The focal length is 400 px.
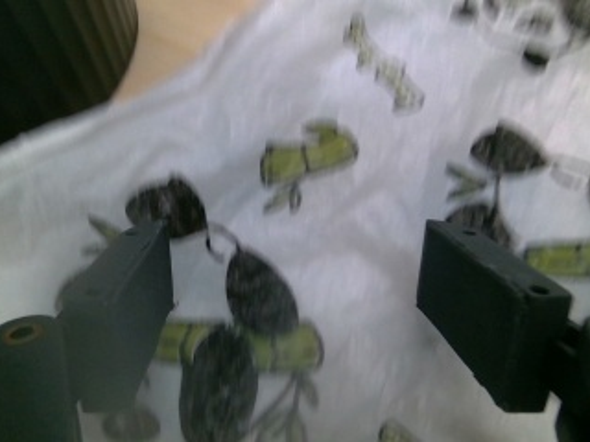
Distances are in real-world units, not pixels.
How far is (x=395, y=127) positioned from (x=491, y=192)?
0.037 m

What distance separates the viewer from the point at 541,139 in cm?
13.8

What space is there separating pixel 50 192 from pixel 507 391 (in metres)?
0.140

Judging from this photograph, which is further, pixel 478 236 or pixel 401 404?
pixel 401 404

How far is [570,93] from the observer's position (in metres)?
0.142

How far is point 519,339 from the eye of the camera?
71 mm

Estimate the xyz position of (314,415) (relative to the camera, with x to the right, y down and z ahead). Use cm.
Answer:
(0.5, 5.3, 11.0)

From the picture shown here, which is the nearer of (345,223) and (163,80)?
(345,223)

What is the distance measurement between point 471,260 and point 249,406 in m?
0.070

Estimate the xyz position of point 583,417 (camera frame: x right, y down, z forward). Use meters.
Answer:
(0.044, 0.030, 0.064)

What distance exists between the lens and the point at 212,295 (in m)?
0.121

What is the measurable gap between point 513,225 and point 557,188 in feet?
0.063

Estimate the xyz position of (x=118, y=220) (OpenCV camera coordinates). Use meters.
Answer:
(-0.059, 0.000, 0.130)

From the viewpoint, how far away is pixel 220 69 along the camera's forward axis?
147 mm

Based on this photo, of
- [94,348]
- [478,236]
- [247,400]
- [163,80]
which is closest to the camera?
[94,348]

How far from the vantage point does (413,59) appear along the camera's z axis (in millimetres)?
148

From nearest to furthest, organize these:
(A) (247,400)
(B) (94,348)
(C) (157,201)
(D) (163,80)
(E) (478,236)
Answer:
(B) (94,348)
(E) (478,236)
(A) (247,400)
(C) (157,201)
(D) (163,80)

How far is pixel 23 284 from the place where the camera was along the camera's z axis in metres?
0.122

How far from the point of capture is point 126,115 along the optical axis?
0.140 m

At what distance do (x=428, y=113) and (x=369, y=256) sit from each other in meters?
0.055

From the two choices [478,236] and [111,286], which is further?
[478,236]

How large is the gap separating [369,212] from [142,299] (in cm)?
7.7

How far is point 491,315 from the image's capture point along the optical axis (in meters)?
0.077
